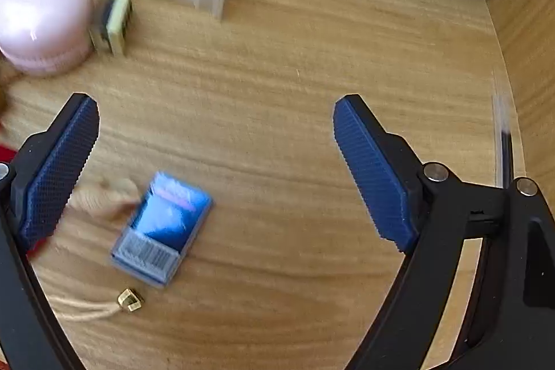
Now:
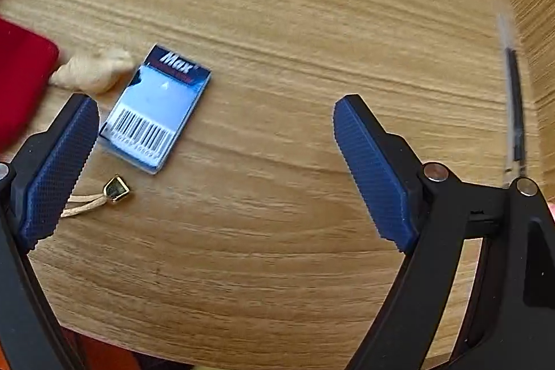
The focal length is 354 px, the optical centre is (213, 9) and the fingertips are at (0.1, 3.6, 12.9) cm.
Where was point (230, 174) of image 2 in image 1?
[230, 283]
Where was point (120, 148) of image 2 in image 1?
[131, 266]
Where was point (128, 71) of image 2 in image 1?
[134, 202]
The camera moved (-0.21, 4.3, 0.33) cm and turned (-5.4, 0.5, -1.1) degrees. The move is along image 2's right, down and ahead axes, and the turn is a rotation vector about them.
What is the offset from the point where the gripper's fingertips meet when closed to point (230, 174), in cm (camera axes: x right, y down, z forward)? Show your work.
In image 1: (230, 283)
Lens distortion: too large to triangulate
Depth by eye ≈ 12.5 cm
Right of the camera ≈ 0.6 cm
Down from the camera ≈ 6.3 cm
Offset = (right, down, depth) - fingertips = (0.6, 6.3, 12.5) - (0.1, 3.6, 12.9) = (0.5, 2.7, -0.4) cm
Between the fingers? no
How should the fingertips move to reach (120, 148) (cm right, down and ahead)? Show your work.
In image 1: (131, 266)
Lens distortion: too large to triangulate
Depth by eye ≈ 12.1 cm
Right of the camera ≈ -3.5 cm
Down from the camera ≈ 5.2 cm
Offset = (right, down, depth) - fingertips = (-3.5, 5.2, 12.1) - (0.1, 3.6, 12.9) = (-3.6, 1.6, -0.8) cm
Between the fingers? maybe
